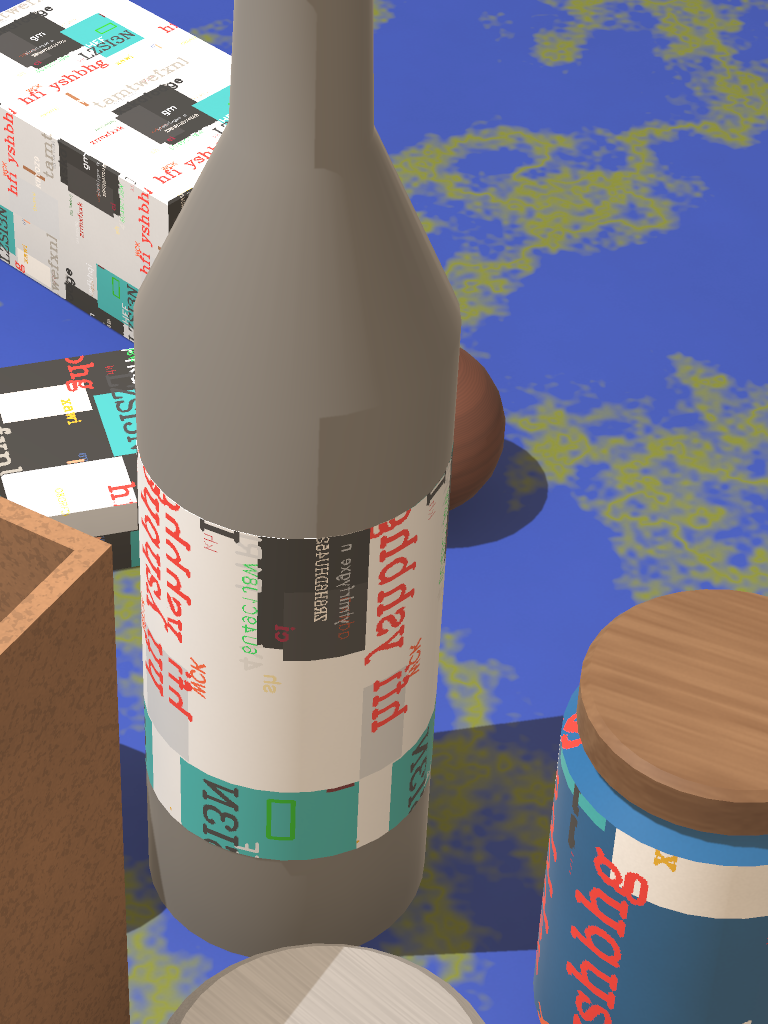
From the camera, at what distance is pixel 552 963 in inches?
27.43

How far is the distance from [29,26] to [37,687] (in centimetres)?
48.3

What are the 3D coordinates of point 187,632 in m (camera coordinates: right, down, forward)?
(-0.047, 0.029, 0.669)

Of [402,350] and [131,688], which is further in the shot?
[131,688]

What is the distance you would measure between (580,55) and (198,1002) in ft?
1.911

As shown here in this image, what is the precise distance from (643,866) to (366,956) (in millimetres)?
80

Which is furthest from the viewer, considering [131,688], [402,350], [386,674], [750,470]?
[750,470]

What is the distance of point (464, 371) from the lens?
84.4 centimetres

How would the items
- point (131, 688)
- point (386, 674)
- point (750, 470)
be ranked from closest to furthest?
point (386, 674)
point (131, 688)
point (750, 470)

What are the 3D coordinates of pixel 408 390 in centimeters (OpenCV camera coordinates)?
(0.5, -2.7, 62.2)

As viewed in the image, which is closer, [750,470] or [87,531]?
[87,531]

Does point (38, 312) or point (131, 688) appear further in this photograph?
point (38, 312)

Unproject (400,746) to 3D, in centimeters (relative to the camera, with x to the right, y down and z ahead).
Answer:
(0.4, 5.9, 70.0)

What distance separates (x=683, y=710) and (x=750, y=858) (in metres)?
0.037

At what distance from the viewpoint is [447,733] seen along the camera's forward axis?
2.631ft

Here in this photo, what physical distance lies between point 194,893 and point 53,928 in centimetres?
16.3

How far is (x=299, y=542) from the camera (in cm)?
63.8

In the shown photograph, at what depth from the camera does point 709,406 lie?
920mm

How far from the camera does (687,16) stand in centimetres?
110.8

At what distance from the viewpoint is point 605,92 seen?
106.3 cm

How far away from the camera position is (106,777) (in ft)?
1.855

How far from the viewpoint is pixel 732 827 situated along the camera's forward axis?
0.631 metres

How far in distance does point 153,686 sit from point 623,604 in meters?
0.197
